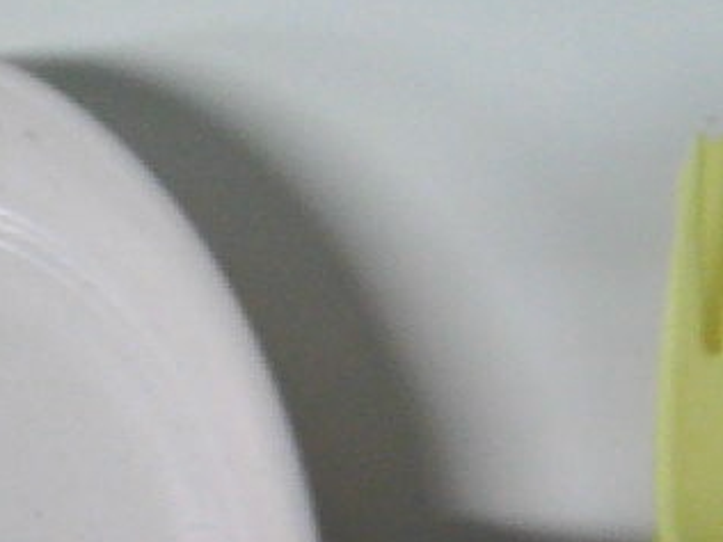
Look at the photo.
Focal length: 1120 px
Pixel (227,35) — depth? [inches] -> 6.9 inches
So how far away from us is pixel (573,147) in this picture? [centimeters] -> 14.2 centimeters
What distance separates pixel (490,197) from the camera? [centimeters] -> 14.4 centimeters
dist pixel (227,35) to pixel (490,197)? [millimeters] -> 55 millimeters
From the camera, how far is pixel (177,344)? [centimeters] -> 14.8 centimeters
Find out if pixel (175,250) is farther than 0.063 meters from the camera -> yes
